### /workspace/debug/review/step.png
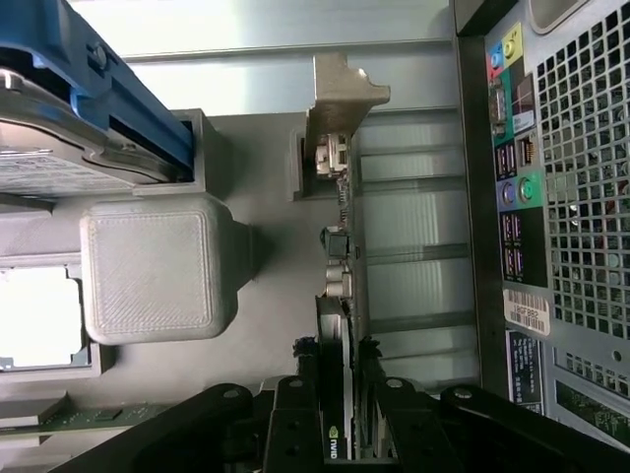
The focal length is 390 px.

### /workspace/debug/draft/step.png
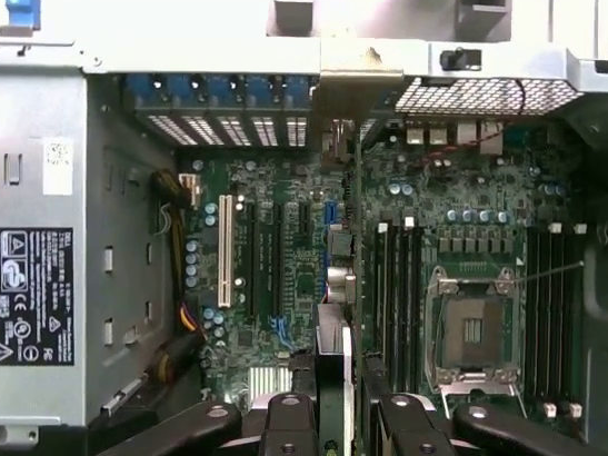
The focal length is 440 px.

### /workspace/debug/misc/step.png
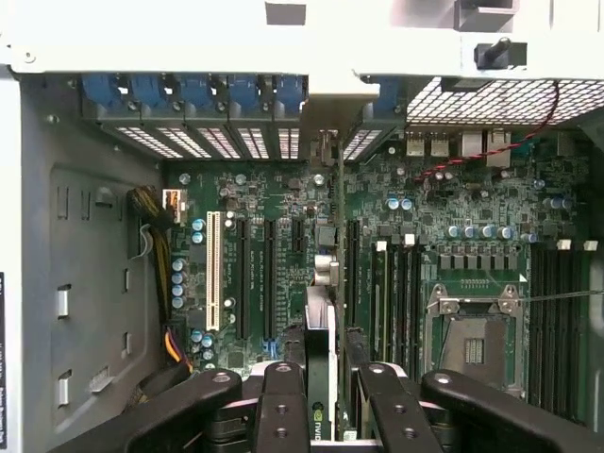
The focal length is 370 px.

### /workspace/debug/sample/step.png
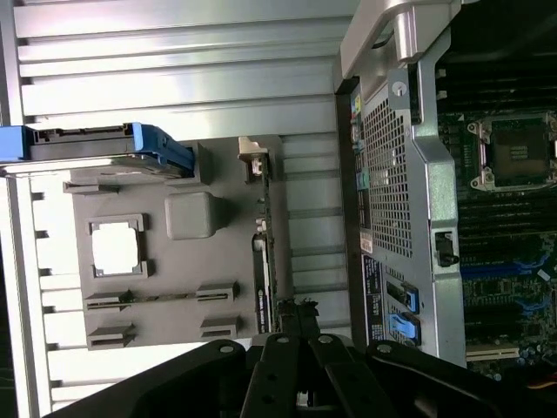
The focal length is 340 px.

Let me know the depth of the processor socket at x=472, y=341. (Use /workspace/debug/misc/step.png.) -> About 0.282 m.
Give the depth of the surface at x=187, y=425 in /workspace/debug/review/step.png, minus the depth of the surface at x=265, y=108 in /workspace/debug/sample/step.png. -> -0.268 m.
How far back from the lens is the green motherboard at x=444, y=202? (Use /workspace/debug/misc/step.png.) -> About 0.282 m.
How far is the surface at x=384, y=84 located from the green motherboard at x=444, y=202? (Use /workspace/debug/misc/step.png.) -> About 0.151 m.
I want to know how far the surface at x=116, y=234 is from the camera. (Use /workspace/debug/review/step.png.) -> About 0.075 m.
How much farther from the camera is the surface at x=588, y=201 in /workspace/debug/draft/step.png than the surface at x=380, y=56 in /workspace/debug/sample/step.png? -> 0.062 m.
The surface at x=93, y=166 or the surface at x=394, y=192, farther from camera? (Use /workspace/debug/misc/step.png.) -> The surface at x=394, y=192.
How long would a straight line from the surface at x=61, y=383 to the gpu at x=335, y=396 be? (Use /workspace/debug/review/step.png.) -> About 0.162 m.
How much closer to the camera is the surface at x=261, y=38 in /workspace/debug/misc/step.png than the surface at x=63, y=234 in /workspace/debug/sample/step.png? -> 0.229 m.
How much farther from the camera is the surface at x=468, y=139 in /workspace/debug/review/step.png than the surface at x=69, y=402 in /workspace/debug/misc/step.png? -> 0.045 m.
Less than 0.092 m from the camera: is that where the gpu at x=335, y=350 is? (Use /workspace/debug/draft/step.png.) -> No.
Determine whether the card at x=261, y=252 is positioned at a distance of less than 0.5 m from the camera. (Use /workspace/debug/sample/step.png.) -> Yes.
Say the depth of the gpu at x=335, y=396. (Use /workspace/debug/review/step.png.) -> About 0.136 m.
